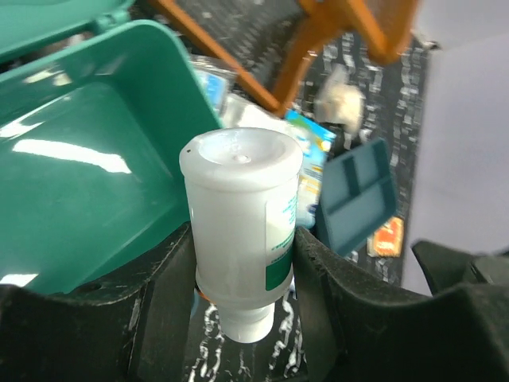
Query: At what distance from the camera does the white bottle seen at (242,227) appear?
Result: 107 mm
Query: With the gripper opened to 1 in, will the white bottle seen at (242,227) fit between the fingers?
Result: no
